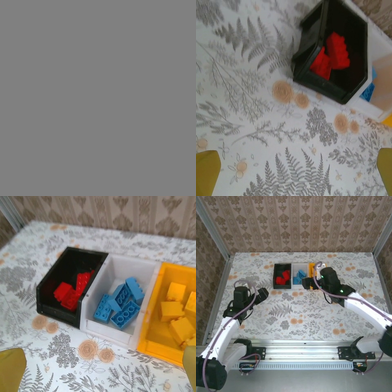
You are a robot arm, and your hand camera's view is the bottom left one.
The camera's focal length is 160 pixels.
Is the black bin at (58,312) farther from the camera than the white bin at (107,328)? Yes or no?
Yes.
What's the distance from my viewpoint to the orange-yellow bin at (150,316)? [centimetres]
27 cm.
farther from camera: the spot at (132,333) or the spot at (0,361)?
The spot at (132,333).
Can you measure the spot at (49,310) to the orange-yellow bin at (150,316)? [centimetres]
22 cm.
Who is nearer to the camera, the spot at (183,290) or the spot at (78,237)?
The spot at (183,290).
Which is farther away in this picture, the spot at (7,282) or the spot at (49,310)?
The spot at (7,282).
Tell me the distance from the camera to the spot at (112,304). [centimetres]
34 cm.
